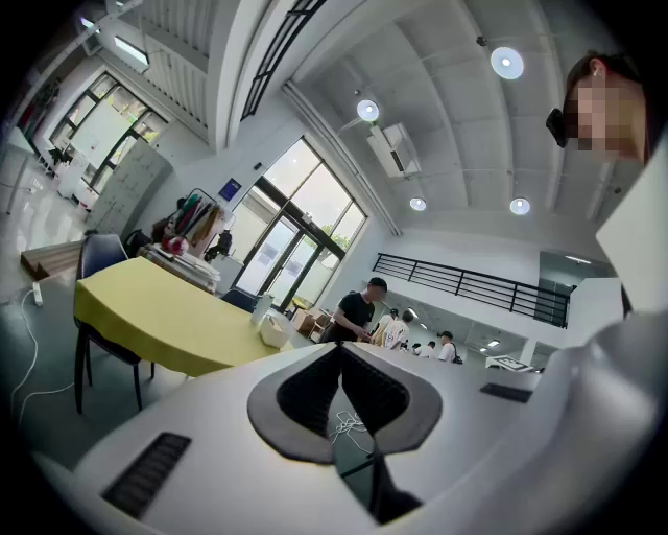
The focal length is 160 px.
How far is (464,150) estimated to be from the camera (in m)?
2.988

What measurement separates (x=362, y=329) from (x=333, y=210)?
4.164 meters

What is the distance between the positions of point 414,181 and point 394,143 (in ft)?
5.857

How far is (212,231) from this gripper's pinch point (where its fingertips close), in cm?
347.1

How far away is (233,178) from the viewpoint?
9.048ft

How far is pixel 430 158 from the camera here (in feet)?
12.305

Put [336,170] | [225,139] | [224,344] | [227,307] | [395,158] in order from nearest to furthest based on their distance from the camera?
1. [224,344]
2. [227,307]
3. [225,139]
4. [395,158]
5. [336,170]

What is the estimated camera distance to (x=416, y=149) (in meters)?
3.766

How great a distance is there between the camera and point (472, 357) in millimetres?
5169

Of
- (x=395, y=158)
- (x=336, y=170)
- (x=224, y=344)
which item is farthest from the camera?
(x=336, y=170)

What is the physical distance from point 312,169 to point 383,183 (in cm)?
268.9

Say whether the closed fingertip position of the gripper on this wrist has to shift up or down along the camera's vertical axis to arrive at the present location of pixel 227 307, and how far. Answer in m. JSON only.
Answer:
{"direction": "down", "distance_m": 0.243}

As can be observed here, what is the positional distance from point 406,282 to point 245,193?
16.267ft

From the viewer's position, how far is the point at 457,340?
5.904m

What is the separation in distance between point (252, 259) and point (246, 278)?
19.38 inches

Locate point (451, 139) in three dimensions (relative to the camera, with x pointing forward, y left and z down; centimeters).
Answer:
(286.0, -297.0, -325.4)

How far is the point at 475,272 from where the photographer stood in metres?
3.522

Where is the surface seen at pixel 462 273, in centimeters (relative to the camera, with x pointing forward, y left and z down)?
(376.8, -358.9, 20.7)

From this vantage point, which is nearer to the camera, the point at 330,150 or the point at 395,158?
the point at 395,158

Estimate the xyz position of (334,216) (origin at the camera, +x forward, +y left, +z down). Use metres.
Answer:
(4.966, 0.041, -1.585)

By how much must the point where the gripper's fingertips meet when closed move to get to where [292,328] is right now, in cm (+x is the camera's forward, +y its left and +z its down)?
(360.7, 107.9, 151.1)

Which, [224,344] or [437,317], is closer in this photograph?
[224,344]

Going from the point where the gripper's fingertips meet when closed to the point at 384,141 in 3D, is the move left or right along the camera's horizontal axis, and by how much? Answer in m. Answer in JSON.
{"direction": "right", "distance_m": 1.223}

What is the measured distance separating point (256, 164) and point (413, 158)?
3838mm

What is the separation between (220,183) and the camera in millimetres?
2626

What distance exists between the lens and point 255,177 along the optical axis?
3.042 meters

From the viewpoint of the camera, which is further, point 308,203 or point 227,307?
point 308,203
